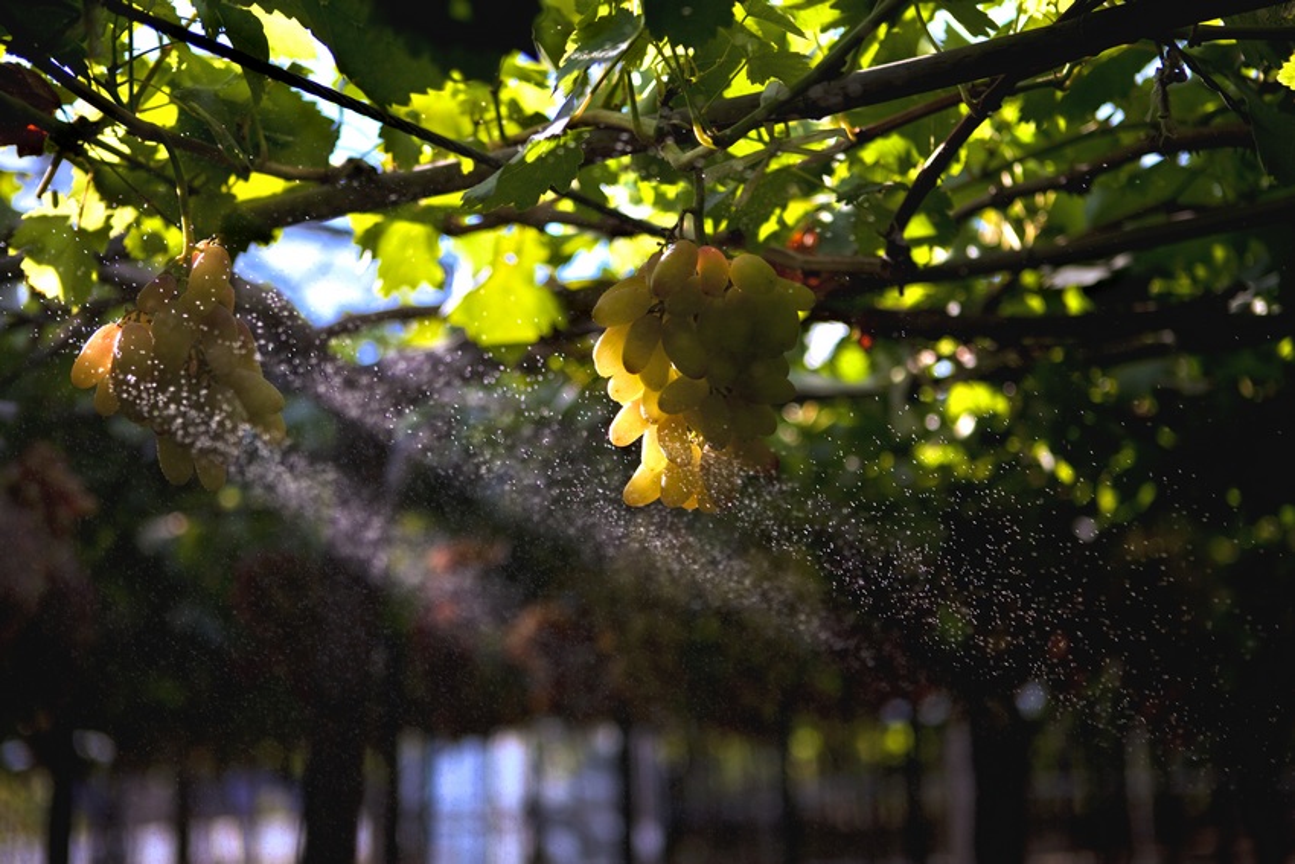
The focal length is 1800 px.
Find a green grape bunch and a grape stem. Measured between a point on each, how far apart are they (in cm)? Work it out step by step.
Green grape bunch: pixel (697, 371), depth ≈ 118.1 cm
Grape stem: pixel (182, 201), depth ≈ 129.9 cm
Difference in the image plane ≈ 38.9 cm
Depth difference = 129.9 − 118.1 = 11.8 cm
Distance = √(difference in the image plane² + depth difference²) = √(38.9² + 11.8²) = 40.7 cm
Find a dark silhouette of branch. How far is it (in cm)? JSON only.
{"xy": [1111, 163], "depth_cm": 175.1}
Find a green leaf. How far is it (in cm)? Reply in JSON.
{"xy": [529, 176], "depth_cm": 123.4}
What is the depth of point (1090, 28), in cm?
119.4
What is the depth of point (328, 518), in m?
2.10
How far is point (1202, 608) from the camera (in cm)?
227.9
